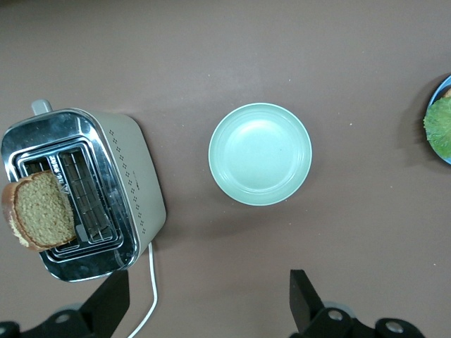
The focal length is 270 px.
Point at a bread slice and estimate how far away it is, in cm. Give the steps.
Location: (38, 214)
Endpoints: (24, 178), (52, 247)
Span in the image = √((52 - 24)² + (247 - 178)²) = 74 px
Physical span ≈ 10.1 cm
Depth = focal length × physical span / span in the image = 270 × 10.1 / 74 = 36.9 cm
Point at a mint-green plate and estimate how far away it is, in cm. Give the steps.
Location: (261, 146)
Endpoints: (208, 154), (311, 154)
Span in the image = 311 - 208 = 103 px
Physical span ≈ 19.8 cm
Depth = focal length × physical span / span in the image = 270 × 19.8 / 103 = 51.9 cm
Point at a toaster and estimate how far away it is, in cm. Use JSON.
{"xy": [96, 151], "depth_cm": 37.3}
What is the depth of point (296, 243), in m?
0.578
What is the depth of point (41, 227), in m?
0.365
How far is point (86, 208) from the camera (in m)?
0.401
